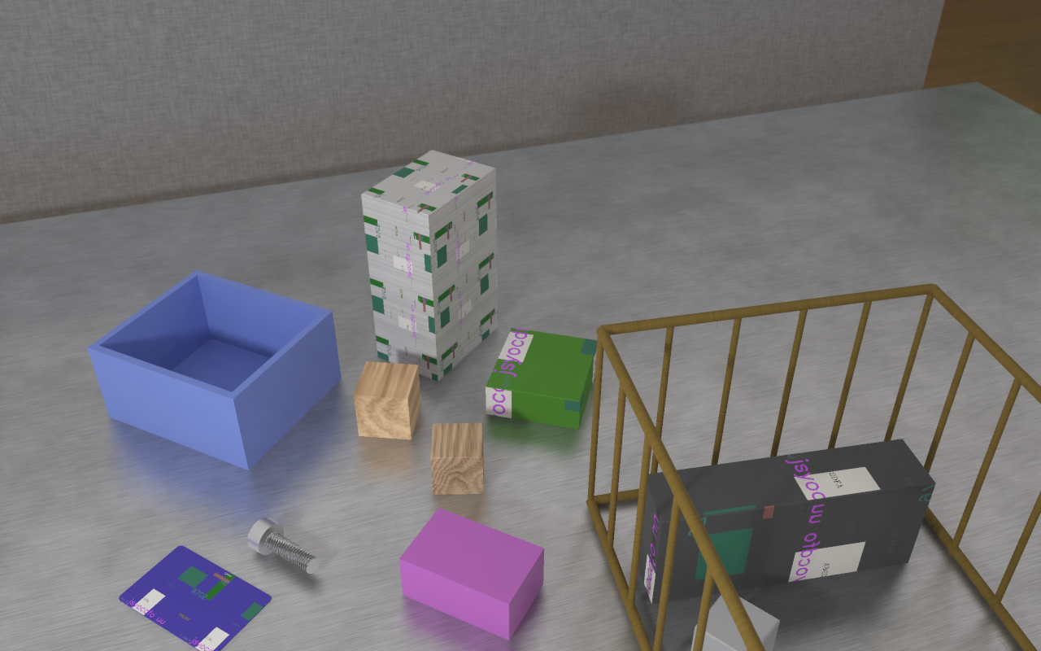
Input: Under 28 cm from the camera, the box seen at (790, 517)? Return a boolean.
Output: False
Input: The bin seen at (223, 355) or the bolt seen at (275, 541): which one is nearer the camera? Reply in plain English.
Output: From the camera's viewpoint, the closer of the bin seen at (223, 355) and the bolt seen at (275, 541) is the bolt.
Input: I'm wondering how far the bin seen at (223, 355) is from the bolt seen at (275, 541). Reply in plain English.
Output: From the bolt seen at (275, 541) to the bin seen at (223, 355) it is 24.0 cm.
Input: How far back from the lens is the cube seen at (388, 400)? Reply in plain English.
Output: The camera sees the cube seen at (388, 400) at a depth of 73.8 cm.
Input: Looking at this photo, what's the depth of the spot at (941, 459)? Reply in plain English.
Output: In camera coordinates, the spot at (941, 459) has a depth of 74.3 cm.
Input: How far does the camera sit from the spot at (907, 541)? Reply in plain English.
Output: The range from the camera to the spot at (907, 541) is 64.5 cm.
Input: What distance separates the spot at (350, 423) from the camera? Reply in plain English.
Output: The z-distance from the camera to the spot at (350, 423) is 77.4 cm.
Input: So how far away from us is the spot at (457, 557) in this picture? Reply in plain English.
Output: Relative to the camera, the spot at (457, 557) sits at a depth of 61.8 cm.
